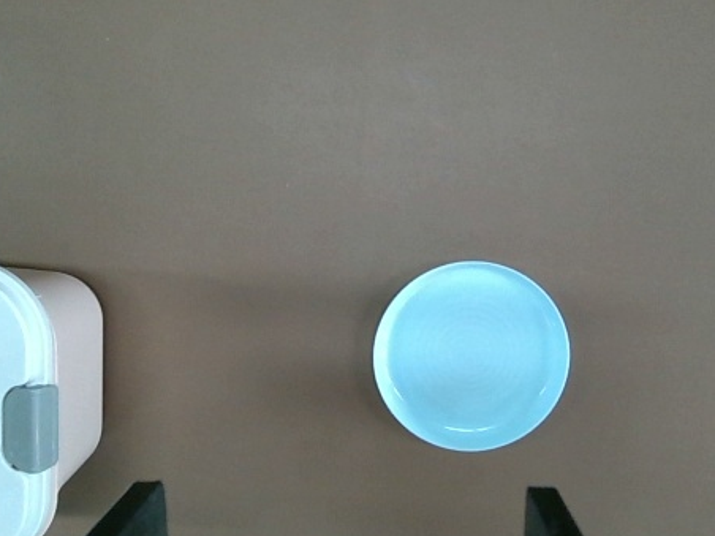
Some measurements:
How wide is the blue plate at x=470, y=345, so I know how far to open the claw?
18.2 centimeters
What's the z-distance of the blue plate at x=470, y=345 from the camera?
58.6 centimeters
